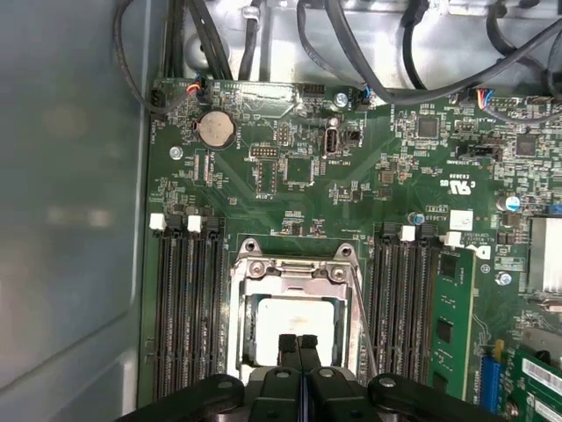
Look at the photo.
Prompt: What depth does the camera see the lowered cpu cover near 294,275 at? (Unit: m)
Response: Approximately 0.197 metres.

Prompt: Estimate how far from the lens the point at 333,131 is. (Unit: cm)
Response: I'd estimate 19.1 centimetres.

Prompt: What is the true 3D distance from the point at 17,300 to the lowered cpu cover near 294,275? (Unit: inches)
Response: That's roughly 5.0 inches.

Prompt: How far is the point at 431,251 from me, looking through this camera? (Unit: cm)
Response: 19.7 centimetres, roughly.

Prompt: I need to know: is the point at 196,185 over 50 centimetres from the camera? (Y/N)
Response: N

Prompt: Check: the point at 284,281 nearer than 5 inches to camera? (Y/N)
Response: N

